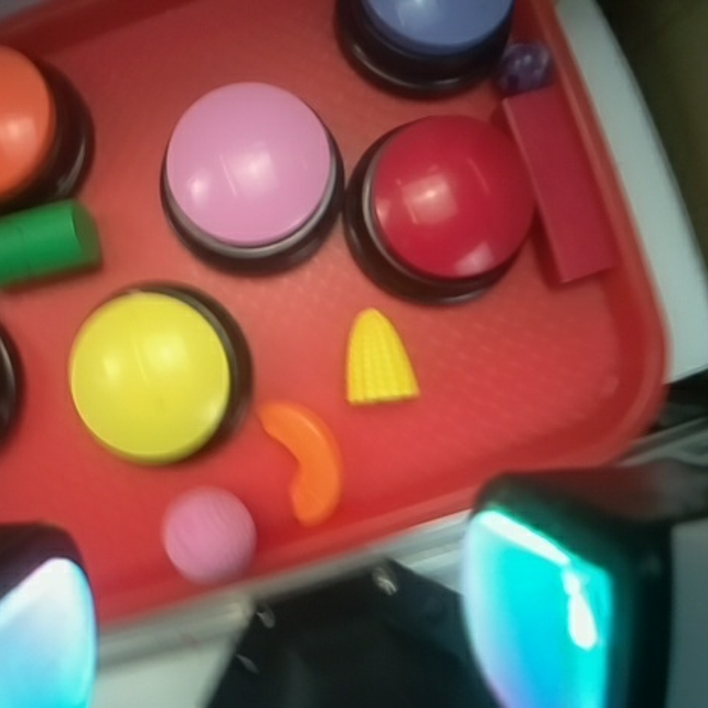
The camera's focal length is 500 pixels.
Nudge the green cylinder at pixel column 41, row 242 a little rightward in the picture: are the yellow button at pixel column 149, row 364 and the green cylinder at pixel column 41, row 242 then further apart or closer together?
=> closer together
Using screen coordinates where y increases downward, is the dy needed to move a cursor from the yellow button at pixel column 149, row 364 to the pink dimpled ball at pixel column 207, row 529 negative or positive?
=> positive
Going straight to the pink dimpled ball from the green cylinder at pixel column 41, row 242, does the wrist move toward the image's right or left side?
=> right
Scrolling through this picture from its upper end, which of the yellow button at pixel column 149, row 364 or the green cylinder at pixel column 41, row 242 do you come across first?
=> the green cylinder
Claim one says the yellow button at pixel column 149, row 364 is the smaller object; claim two says the pink dimpled ball is the smaller object. Which is wrong, claim two or claim one?
=> claim one
